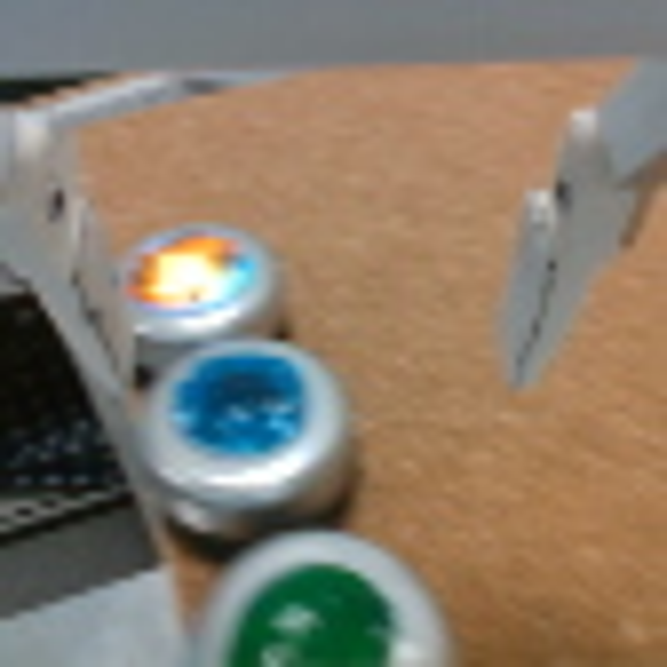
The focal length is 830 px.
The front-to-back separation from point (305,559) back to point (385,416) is 80 mm.
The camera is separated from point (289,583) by 218 mm.
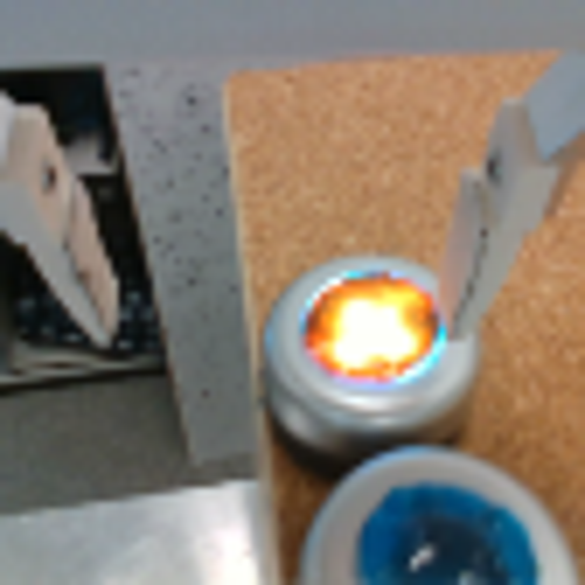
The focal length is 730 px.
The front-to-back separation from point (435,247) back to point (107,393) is 1572 mm.
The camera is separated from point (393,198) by 322 mm.
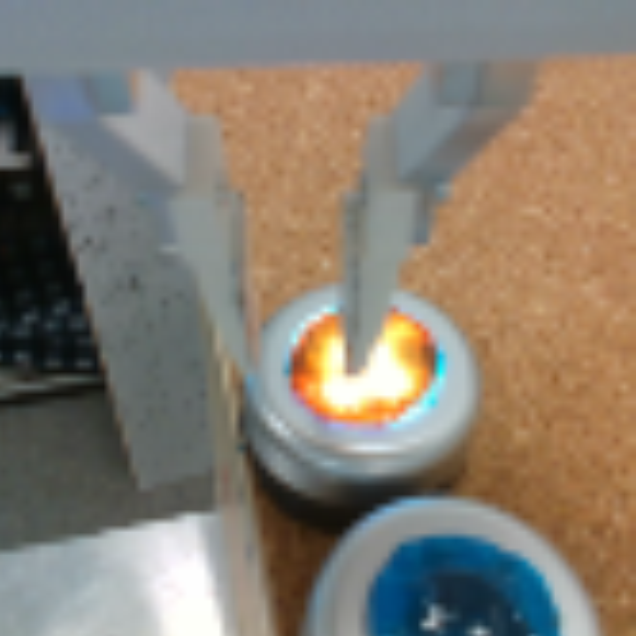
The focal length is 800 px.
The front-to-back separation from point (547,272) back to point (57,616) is 347 mm.
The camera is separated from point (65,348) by 1821 mm.
